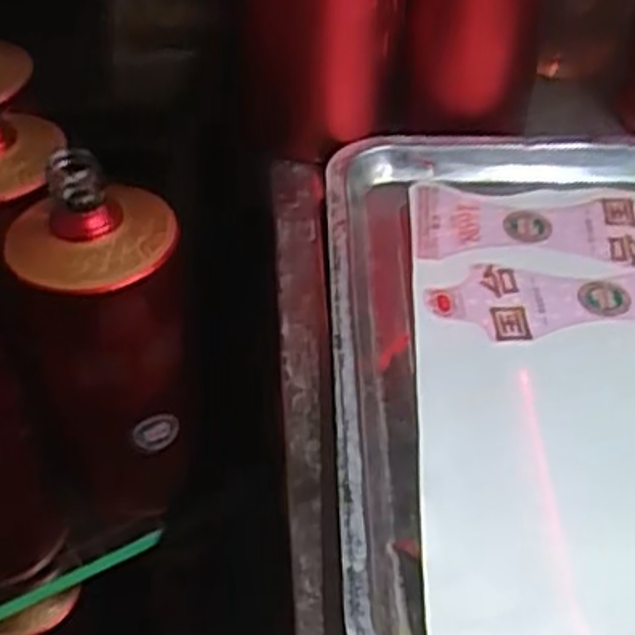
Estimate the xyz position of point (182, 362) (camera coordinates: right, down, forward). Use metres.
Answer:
(-0.068, 0.025, 0.472)

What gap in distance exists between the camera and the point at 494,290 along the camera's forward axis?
47.3cm

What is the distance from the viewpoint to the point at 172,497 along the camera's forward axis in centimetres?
52.8

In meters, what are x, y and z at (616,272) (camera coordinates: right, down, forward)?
(0.158, -0.022, 0.485)

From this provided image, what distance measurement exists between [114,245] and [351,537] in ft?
0.608

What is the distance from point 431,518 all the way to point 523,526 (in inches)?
1.53

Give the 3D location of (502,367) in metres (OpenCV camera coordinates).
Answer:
(0.089, 0.025, 0.437)

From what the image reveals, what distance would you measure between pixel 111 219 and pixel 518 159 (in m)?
0.237

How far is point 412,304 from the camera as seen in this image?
46.2 centimetres

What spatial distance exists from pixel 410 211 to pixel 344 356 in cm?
13.4

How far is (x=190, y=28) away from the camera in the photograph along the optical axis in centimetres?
96.7

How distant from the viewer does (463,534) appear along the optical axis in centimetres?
35.7

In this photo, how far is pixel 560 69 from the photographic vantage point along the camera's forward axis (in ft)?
2.232

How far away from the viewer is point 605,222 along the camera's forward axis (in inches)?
20.14

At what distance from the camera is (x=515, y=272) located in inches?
19.04

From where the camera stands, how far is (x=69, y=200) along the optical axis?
442mm

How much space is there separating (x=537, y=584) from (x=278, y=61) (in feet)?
2.467

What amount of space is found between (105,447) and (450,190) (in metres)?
0.242
